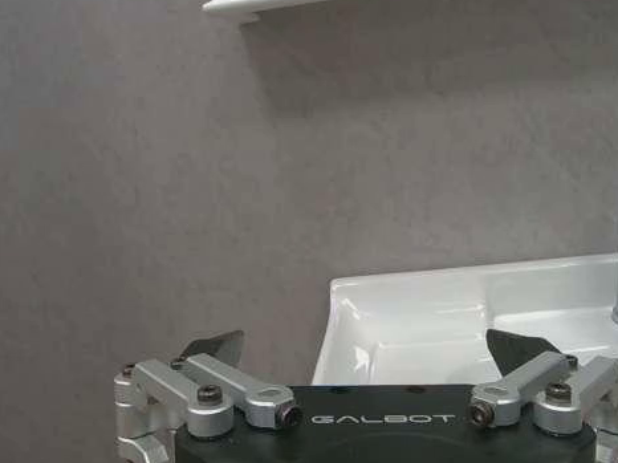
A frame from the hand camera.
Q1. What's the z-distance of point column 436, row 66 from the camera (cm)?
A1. 65.3 centimeters, roughly.

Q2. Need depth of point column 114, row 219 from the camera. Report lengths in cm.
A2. It's roughly 79.2 centimeters from the lens.

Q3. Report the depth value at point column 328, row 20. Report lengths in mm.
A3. 657 millimeters or so.

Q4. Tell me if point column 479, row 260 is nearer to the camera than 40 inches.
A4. Yep

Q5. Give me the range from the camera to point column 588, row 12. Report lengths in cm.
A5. Maybe 60.6 centimeters.

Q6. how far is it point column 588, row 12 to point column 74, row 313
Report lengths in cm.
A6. The distance is about 85.1 centimeters.

